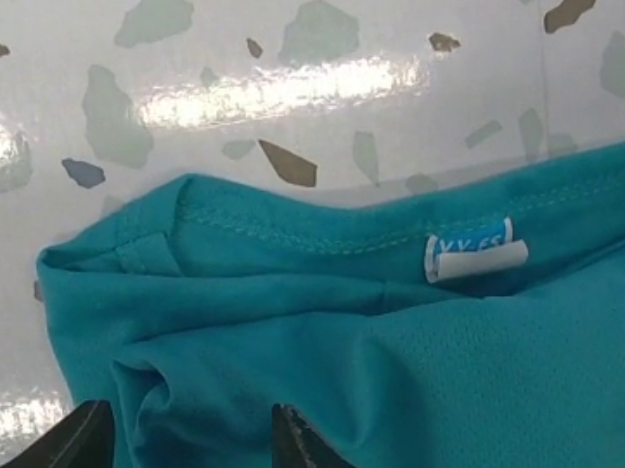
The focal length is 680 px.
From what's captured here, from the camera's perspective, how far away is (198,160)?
0.582 ft

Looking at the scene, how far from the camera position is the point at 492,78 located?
193 millimetres

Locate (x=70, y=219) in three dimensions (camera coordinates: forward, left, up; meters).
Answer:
(0.171, 0.063, 0.004)

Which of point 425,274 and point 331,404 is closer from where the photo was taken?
point 331,404

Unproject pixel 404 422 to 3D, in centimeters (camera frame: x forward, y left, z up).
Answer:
(15.5, -2.1, -4.3)

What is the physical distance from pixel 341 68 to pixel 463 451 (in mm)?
100

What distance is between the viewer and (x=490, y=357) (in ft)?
0.508

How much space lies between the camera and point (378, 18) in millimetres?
184

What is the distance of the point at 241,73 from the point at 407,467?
10.6cm

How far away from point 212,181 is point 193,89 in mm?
24

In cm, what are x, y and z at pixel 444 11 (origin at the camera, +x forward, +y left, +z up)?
(18.8, -3.3, 5.7)

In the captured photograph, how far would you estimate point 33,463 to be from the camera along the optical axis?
0.312ft

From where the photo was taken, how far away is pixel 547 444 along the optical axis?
0.517ft

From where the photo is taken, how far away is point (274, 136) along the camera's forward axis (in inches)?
7.13

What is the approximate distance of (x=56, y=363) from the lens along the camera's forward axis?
0.174 meters

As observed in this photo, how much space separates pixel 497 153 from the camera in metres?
0.195

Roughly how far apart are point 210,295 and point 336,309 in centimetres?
3.4

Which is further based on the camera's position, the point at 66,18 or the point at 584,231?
the point at 584,231

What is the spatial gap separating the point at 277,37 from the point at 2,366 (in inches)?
4.46

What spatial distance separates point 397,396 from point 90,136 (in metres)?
0.100
